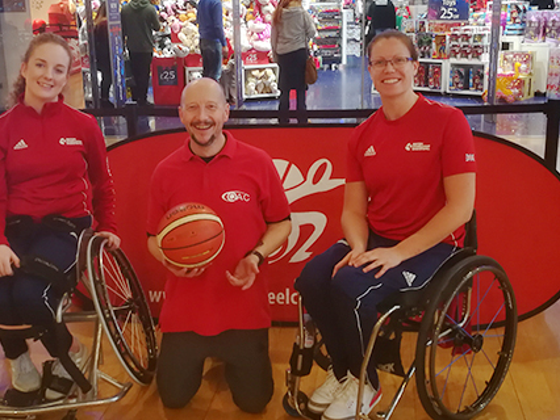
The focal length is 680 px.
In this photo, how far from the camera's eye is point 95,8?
24.5ft

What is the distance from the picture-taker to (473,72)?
32.0ft

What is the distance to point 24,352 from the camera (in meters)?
2.42

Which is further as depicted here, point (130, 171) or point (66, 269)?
point (130, 171)

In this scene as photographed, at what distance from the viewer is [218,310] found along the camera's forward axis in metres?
2.44

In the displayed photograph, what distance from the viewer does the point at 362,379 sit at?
6.83ft

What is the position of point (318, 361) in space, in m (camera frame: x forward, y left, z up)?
(2.36, -0.13, -0.53)

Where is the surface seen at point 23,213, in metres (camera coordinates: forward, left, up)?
(2.41, 0.93, -0.01)

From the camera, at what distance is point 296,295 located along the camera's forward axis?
3.07m

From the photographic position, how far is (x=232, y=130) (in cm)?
309

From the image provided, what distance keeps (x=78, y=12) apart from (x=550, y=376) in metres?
6.22

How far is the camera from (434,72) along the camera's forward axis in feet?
33.4

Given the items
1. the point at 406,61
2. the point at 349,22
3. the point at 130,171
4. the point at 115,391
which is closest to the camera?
the point at 406,61

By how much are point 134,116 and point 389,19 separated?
7.34 meters

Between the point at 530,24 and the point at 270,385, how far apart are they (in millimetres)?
9880

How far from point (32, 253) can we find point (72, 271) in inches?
5.9

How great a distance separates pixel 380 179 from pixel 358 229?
0.63ft

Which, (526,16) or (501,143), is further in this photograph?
(526,16)

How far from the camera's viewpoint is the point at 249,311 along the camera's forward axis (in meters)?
2.46

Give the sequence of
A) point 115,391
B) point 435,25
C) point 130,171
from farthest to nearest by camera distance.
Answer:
1. point 435,25
2. point 130,171
3. point 115,391

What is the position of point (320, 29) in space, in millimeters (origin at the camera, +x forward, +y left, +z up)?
(14146, -838, 3798)

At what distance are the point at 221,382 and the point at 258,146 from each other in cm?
107

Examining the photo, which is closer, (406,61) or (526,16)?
(406,61)
